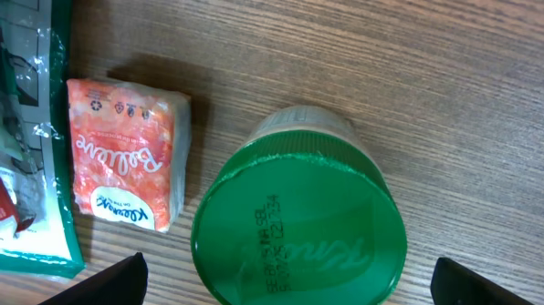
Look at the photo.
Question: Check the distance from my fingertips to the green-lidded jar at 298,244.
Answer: About 1.3 cm straight-line.

